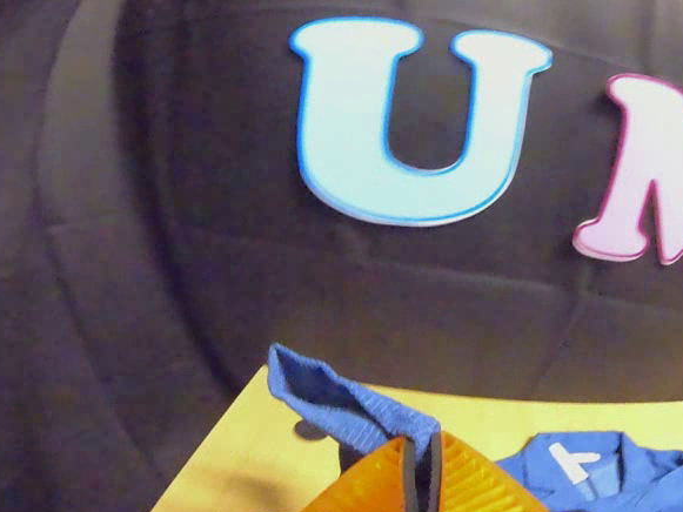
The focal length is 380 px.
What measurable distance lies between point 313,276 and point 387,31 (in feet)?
1.344

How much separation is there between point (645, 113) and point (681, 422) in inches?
25.57

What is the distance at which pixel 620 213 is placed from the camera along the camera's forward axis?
0.399 meters

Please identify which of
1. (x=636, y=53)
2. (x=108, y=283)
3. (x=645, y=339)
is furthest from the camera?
(x=108, y=283)

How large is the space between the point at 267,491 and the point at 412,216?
452 mm

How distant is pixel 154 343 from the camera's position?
69.1 centimetres

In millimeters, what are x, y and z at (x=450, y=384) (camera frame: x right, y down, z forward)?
(178, 246, 576)

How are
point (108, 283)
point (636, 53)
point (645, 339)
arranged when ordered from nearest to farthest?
point (636, 53) < point (645, 339) < point (108, 283)

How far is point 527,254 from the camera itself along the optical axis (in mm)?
462

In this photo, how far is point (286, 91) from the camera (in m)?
0.471

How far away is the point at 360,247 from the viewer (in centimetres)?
52.6

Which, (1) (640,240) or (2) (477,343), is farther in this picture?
(2) (477,343)

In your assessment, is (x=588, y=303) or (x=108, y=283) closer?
(x=588, y=303)

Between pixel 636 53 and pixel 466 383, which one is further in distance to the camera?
pixel 466 383

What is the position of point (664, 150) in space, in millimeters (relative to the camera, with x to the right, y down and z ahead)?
(419, -176, 346)

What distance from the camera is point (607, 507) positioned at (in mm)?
286

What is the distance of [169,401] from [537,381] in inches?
30.25

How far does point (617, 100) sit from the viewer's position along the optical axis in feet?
1.146

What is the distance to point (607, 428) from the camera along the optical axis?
457 millimetres

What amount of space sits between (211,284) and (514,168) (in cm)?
51.9

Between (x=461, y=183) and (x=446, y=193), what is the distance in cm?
2.4

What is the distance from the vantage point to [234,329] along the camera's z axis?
655mm

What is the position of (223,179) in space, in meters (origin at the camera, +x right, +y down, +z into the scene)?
(-0.182, -0.133, 0.544)
